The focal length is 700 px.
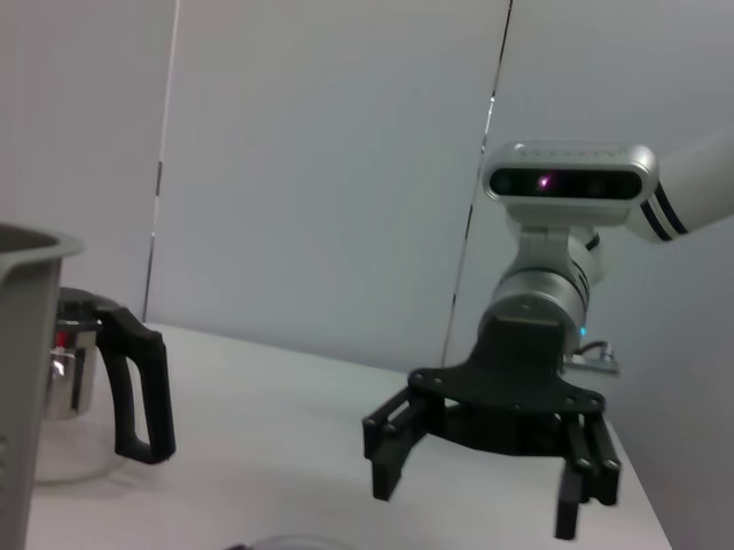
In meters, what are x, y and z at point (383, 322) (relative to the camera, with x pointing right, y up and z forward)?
(0.030, -0.054, 0.868)

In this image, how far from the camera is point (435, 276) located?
0.85m

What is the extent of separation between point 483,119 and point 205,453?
0.49 meters

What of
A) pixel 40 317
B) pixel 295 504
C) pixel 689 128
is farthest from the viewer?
pixel 689 128

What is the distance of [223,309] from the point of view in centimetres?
89.1

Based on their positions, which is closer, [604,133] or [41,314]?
[41,314]

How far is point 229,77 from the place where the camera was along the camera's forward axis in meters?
0.84

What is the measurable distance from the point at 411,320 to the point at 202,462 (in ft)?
1.25

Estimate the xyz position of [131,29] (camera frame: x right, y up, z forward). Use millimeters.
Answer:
(-257, 283, 794)

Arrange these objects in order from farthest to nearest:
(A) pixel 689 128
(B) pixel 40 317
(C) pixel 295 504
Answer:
(A) pixel 689 128 → (C) pixel 295 504 → (B) pixel 40 317

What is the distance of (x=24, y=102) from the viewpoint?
0.83 m

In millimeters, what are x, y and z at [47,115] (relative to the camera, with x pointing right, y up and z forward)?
(-366, 194, 827)

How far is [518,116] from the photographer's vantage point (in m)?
0.80

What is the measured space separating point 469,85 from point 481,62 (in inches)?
1.08

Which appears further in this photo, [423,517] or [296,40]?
[296,40]

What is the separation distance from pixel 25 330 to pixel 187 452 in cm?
31.3

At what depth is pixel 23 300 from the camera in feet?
0.85

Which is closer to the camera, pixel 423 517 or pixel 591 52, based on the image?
pixel 423 517

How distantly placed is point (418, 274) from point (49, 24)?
1.690 ft

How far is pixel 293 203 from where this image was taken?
85.5 cm

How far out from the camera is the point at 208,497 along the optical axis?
1.613 feet

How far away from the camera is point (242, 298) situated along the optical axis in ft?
2.90

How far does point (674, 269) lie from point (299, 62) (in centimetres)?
49.0
